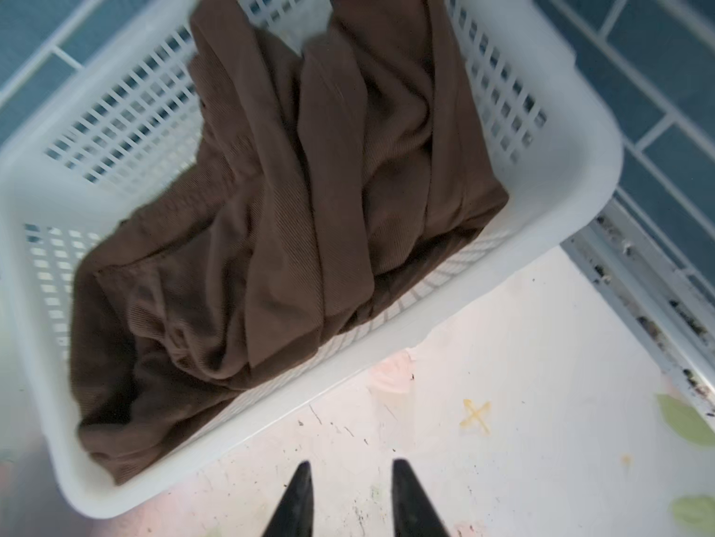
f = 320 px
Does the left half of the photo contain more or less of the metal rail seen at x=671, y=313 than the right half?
less

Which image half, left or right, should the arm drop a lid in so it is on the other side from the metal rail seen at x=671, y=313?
left

